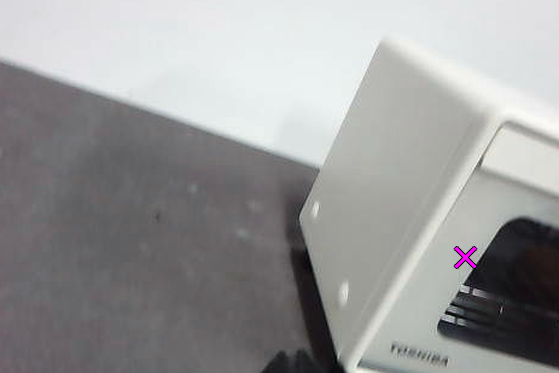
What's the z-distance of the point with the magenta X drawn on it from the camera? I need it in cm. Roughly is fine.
30
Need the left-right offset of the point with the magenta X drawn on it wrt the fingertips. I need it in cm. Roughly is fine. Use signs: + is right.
9
